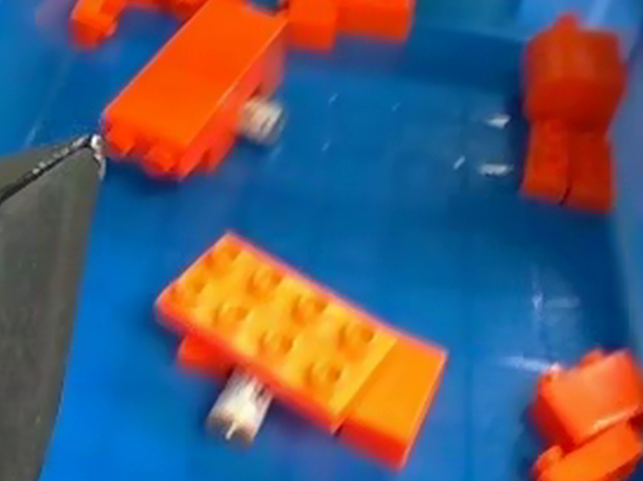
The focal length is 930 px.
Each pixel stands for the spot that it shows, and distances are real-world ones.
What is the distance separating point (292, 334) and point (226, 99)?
0.289 feet

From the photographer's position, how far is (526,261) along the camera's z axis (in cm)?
29.8

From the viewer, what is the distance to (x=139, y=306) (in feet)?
0.91

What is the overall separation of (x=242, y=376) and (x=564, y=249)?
11.6 centimetres

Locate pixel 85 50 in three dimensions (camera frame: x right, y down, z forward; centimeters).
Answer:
(-8.9, -7.2, 34.4)

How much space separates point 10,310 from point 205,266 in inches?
7.14

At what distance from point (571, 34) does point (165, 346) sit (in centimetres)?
18.2

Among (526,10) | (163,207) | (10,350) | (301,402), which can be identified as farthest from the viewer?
(526,10)

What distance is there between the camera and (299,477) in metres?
0.25

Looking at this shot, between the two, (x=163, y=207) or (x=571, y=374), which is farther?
(x=163, y=207)

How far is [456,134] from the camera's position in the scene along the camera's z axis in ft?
1.10

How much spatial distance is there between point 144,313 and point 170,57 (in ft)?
0.28

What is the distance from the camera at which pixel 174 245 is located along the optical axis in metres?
0.29

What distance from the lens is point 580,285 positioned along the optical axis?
292 mm

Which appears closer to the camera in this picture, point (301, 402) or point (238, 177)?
point (301, 402)

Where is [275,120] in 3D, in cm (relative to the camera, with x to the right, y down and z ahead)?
(-1.6, -4.1, 31.5)

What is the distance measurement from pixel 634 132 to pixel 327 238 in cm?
10.5

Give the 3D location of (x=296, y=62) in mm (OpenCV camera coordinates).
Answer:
(-9, -69, 351)

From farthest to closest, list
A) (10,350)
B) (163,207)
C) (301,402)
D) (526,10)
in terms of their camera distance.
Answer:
(526,10)
(163,207)
(301,402)
(10,350)

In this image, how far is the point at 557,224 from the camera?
1.012 feet

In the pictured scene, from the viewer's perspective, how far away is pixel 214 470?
0.813ft

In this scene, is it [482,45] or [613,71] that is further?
[482,45]

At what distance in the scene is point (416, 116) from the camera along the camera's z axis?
1.115ft
